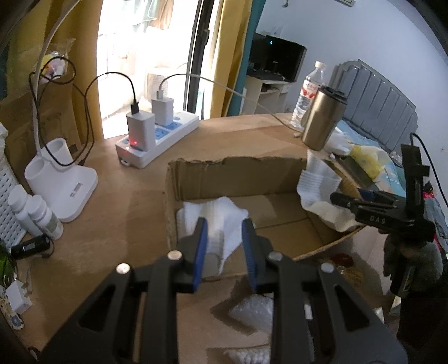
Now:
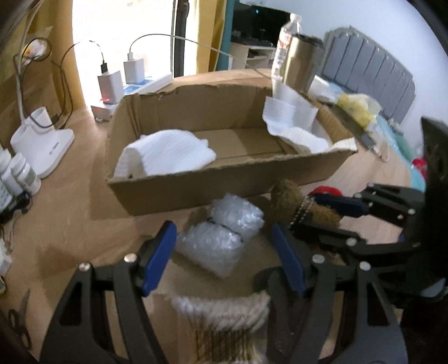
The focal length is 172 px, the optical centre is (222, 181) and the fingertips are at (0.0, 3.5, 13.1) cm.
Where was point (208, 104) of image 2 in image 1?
[249, 175]
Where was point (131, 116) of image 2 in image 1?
[174, 181]
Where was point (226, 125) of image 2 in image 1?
[261, 192]
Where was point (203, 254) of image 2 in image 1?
[256, 320]
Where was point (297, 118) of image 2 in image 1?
[323, 187]
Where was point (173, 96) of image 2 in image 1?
[219, 166]
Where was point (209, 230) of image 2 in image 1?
[260, 302]
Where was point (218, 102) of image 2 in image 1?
[259, 172]
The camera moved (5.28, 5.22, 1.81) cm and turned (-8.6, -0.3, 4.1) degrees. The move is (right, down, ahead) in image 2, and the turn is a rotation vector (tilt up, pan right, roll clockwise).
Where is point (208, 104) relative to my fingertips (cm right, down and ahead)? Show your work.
Match in image 1: (249, 175)
Lens distortion: too large to triangulate
Estimated depth ≈ 20.1 cm
Right of the camera ≈ -1.8 cm
Down from the camera ≈ -9.7 cm
From the fingertips = (right, down, depth) - fingertips = (-1.8, -9.7, 20.1) - (0.0, 3.5, 13.1) = (-1.8, -13.2, 7.0) cm
Between the fingers? no
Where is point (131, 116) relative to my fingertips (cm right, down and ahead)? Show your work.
Match in image 1: (174, 181)
Lens distortion: too large to triangulate
Estimated depth ≈ 17.4 cm
Right of the camera ≈ -10.9 cm
Down from the camera ≈ -7.8 cm
From the fingertips = (right, down, depth) - fingertips = (-10.9, -7.8, 17.4) - (0.0, 3.5, 13.1) = (-10.9, -11.3, 4.3) cm
Between the fingers? no
